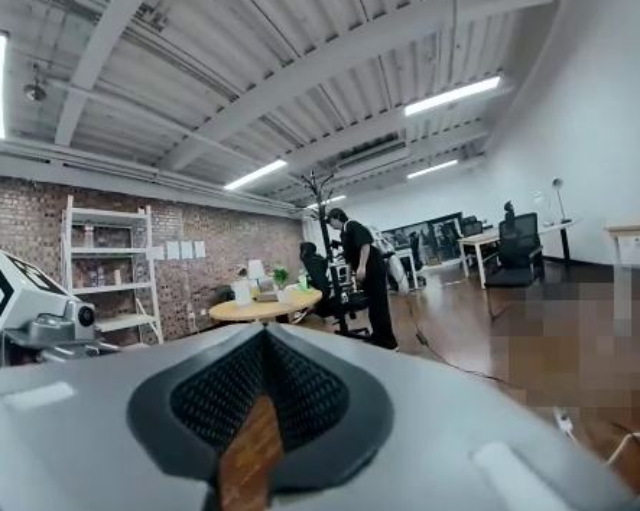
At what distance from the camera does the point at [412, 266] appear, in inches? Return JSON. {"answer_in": 174.1}
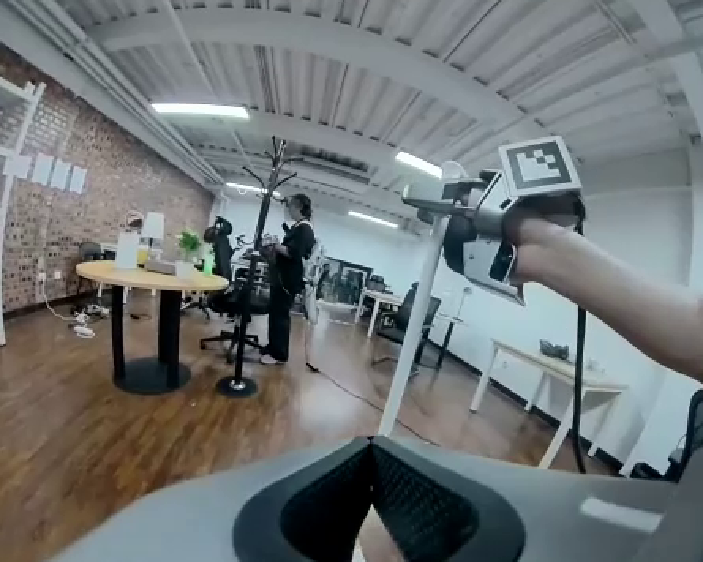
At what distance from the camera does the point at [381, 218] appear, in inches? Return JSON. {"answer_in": 218.3}
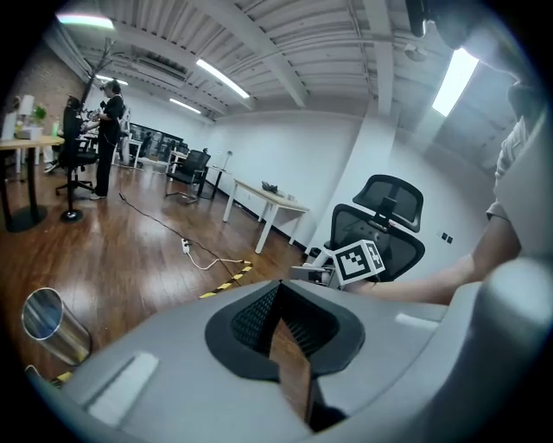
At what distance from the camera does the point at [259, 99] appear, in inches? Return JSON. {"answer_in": 114.1}
